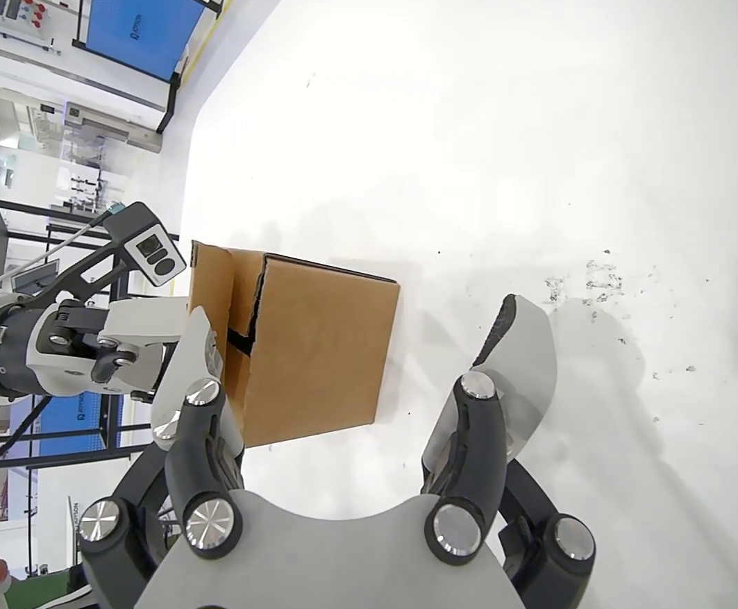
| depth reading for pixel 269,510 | 61 mm |
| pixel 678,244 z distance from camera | 99 mm |
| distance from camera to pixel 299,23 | 295 mm |
